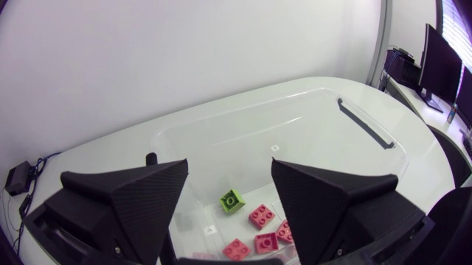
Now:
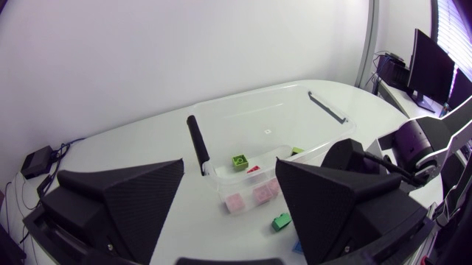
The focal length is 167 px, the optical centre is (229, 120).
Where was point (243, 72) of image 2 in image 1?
[241, 68]
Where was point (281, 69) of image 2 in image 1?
[286, 64]
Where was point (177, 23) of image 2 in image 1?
[156, 7]
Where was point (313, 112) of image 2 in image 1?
[343, 127]
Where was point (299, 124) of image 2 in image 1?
[321, 142]
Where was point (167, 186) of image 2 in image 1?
on the gripper
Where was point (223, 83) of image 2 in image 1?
[217, 82]
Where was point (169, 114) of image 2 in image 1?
[150, 123]
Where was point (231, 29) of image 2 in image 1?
[227, 13]
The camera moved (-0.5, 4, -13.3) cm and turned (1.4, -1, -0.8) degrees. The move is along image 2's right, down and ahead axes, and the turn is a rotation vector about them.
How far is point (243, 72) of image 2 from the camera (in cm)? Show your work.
Same point in image 1: (241, 68)
Lens distortion: small
With the camera's turn undone = (241, 68) rotated by (-1.4, 1, 0.8) degrees = (245, 73)
Disparity in x = 245 - 243 = 2 px, too small to triangulate
Depth by eye ≈ 68.6 cm
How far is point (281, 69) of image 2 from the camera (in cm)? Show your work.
Same point in image 1: (286, 64)
Lens distortion: too large to triangulate
Depth by eye ≈ 76.1 cm
